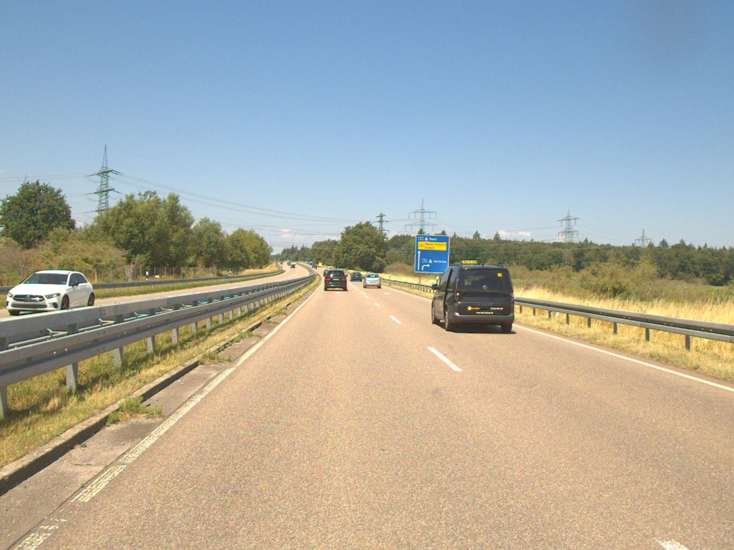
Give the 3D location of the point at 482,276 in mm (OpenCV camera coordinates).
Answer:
(2979, 47, 19649)

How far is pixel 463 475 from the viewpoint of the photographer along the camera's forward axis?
5.87 m

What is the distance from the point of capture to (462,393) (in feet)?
32.0

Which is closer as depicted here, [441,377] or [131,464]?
[131,464]

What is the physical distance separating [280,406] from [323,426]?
1.29 meters

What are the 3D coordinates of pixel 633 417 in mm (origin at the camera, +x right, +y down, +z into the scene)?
(2890, 1476, 8321)

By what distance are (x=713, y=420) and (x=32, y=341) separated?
7.62 meters

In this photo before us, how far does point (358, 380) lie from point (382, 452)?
4147 millimetres

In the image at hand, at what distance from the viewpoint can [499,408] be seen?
8.77 metres

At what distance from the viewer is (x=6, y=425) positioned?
677 centimetres

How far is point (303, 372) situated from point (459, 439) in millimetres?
4716

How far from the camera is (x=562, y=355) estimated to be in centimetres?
1448

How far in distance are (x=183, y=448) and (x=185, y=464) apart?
45cm

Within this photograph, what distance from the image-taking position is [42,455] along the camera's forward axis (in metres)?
5.92

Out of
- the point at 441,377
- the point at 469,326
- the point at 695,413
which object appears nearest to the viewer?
the point at 695,413

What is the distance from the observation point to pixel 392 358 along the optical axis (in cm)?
1358

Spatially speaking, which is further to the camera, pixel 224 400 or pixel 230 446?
pixel 224 400

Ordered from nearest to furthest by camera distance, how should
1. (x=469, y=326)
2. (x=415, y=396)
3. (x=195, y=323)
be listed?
1. (x=415, y=396)
2. (x=195, y=323)
3. (x=469, y=326)

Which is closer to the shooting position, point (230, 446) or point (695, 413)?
point (230, 446)

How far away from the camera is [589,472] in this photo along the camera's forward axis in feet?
19.8

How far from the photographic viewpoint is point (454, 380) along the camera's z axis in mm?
10838

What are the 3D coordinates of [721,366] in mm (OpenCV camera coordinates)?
(5747, 1417, 12467)

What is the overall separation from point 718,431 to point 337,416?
382 cm
